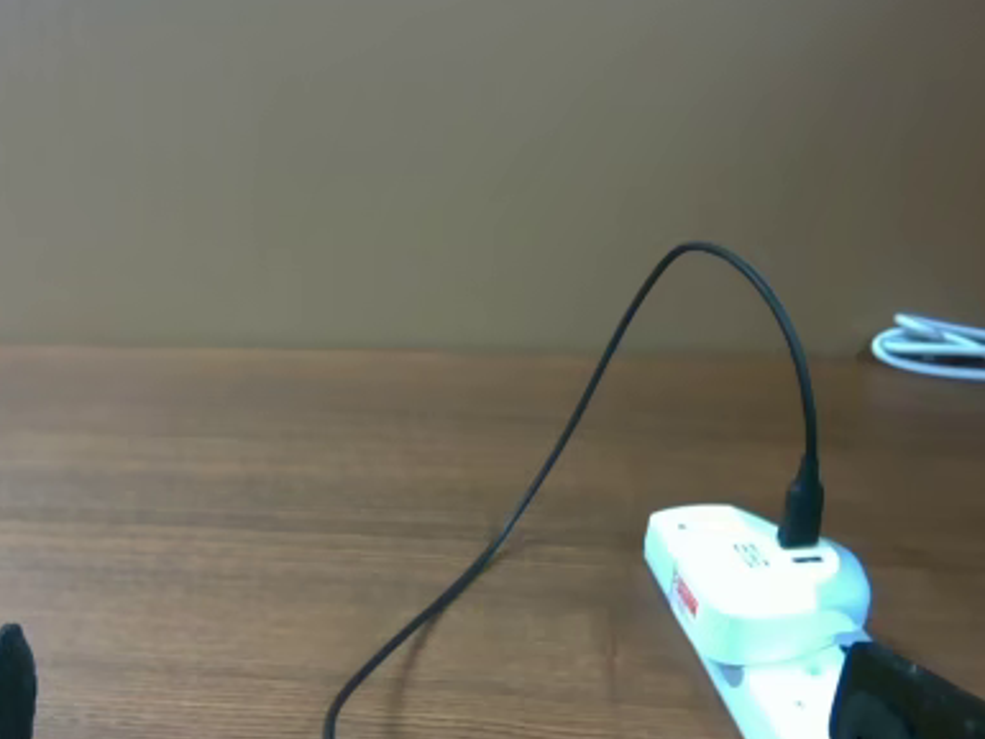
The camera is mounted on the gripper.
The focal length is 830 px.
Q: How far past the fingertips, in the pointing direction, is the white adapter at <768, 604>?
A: Approx. 16.5 cm.
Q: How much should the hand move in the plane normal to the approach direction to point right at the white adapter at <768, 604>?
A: 11.9 cm to the right, 12.7 cm down.
